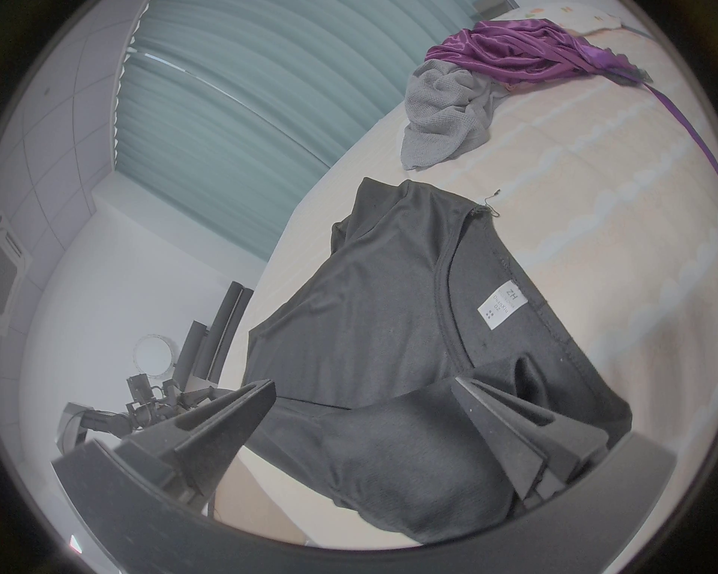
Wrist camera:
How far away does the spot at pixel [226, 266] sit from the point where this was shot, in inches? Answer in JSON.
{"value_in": 83}
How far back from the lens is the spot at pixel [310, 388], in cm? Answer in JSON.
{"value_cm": 22}
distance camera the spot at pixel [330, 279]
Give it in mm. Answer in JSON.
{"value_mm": 314}
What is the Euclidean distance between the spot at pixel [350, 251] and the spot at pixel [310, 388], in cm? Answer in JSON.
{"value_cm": 21}
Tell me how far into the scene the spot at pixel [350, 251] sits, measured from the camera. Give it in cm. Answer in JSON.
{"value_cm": 30}
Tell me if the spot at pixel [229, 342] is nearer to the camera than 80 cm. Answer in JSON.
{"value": false}
